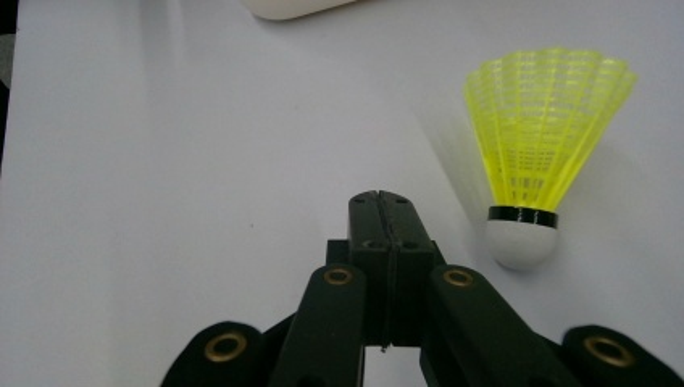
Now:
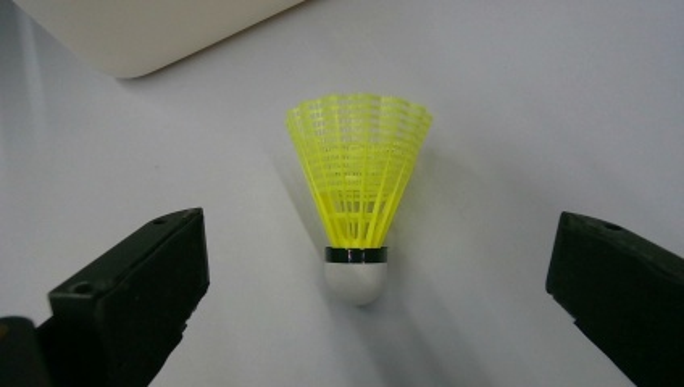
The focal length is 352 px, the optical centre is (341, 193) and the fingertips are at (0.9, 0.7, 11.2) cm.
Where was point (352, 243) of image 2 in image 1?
[530, 203]
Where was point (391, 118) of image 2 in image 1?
[607, 81]
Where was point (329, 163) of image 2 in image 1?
[528, 119]
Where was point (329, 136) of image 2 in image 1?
[537, 90]
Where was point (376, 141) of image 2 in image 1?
[587, 102]
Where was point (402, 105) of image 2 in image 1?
[620, 69]
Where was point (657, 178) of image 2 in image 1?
out of view
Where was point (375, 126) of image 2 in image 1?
[589, 87]
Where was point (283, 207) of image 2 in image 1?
[430, 165]
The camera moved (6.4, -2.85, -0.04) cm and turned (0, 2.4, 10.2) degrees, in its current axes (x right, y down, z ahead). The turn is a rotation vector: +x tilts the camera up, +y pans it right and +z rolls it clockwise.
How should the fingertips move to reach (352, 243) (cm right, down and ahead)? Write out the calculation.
Same point in image 1: (530, 203)
Lens distortion: small
Corrected for the turn = (530, 203) rotated by (0, -2.4, -10.2) degrees = (510, 171)
Shift in x = 510 − 352 = 158 px
Pixels from centre = 510 − 341 = 169 px
Depth = (focal length × move right − pixels from centre × move ahead) ÷ shift = (352 × 6.4 − 169 × (-0.04)) ÷ 158 = (2252.8 − (-6.76)) ÷ 158 = 2259.56 ÷ 158 = 14.3 cm
Right of the camera = (x − centre x) × depth ÷ focal length = (352 − 341) × 14.3 ÷ 352 = 0.4 cm
Down from the camera = (y − centre y) × depth ÷ focal length = (243 − 193) × 14.3 ÷ 352 = 2.0 cm
Offset = (right, down, depth) − fingertips = (0.4, 2.0, 14.3) − (0.9, 0.7, 11.2) = (-0.5, 1.3, 3.1) cm
Is that point where the fingertips would close? no
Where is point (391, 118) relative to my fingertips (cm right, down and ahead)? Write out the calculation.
Same point in image 1: (607, 81)
Lens distortion: small
Corrected for the turn = (607, 81) rotated by (0, -2.4, -10.2) degrees = (562, 41)
Shift in x = 562 − 391 = 171 px
Pixels from centre = 562 − 341 = 221 px
Depth = (focal length × move right − pixels from centre × move ahead) ÷ shift = (352 × 6.4 − 221 × (-0.04)) ÷ 171 = (2252.8 − (-8.84)) ÷ 171 = 2261.64 ÷ 171 = 13.2 cm
Right of the camera = (x − centre x) × depth ÷ focal length = (391 − 341) × 13.2 ÷ 352 = 1.9 cm
Down from the camera = (y − centre y) × depth ÷ focal length = (118 − 193) × 13.2 ÷ 352 = -2.8 cm
Offset = (right, down, depth) − fingertips = (1.9, -2.8, 13.2) − (0.9, 0.7, 11.2) = (1.0, -3.5, 2.0) cm
Is that point where the fingertips would close? no
